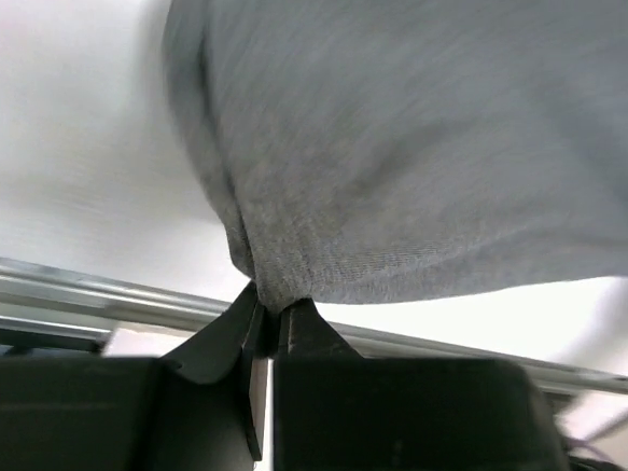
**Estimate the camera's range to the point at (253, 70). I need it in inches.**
7.0in

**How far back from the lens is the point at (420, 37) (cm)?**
19.3cm

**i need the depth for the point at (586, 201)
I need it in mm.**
277mm

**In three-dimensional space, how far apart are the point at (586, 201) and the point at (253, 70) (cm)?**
22.9cm

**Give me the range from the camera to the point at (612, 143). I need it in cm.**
26.1cm

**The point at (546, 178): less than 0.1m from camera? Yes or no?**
no

